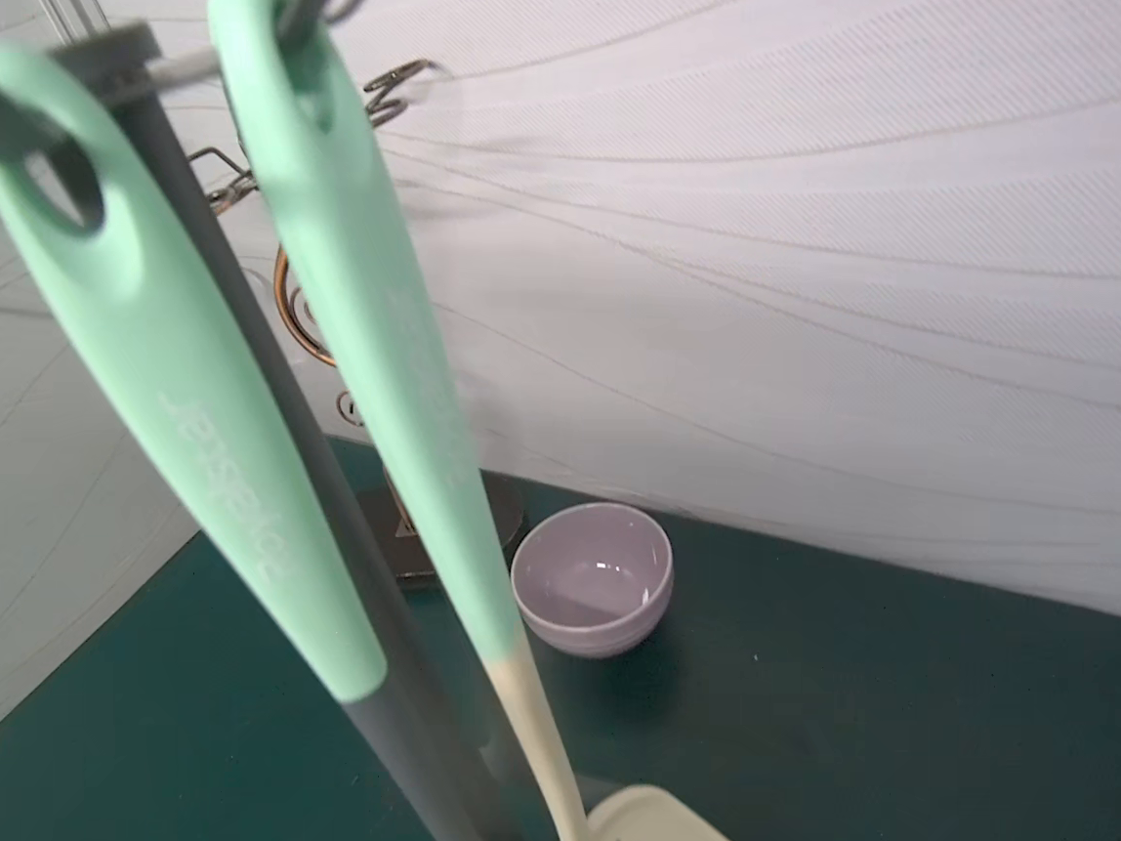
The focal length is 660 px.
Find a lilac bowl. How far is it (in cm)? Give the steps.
Pixel: (592, 567)
Endpoints: (591, 503), (591, 657)
Size in the image = 657 − 503 = 154 px
Actual size ≈ 12.0 cm
Depth = focal length × actual size ÷ size in the image = 660 × 12.0 ÷ 154 = 51.4 cm
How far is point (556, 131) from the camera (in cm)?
44.0
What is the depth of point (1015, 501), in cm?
42.0
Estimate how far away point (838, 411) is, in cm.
45.8
